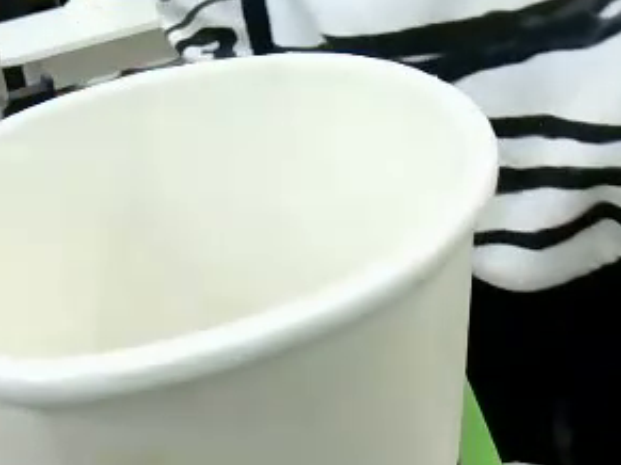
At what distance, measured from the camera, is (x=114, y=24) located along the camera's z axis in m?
1.55

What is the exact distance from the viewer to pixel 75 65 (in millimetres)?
1434

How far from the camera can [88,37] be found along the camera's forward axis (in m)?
1.46

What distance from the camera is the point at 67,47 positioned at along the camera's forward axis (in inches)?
55.65
